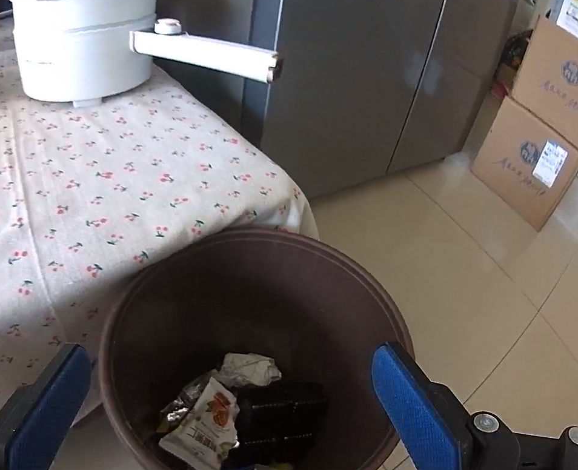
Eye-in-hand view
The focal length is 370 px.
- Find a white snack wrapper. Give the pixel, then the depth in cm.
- (203, 430), 35.7 cm
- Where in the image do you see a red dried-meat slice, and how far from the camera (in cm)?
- No red dried-meat slice in view, so I can't say.
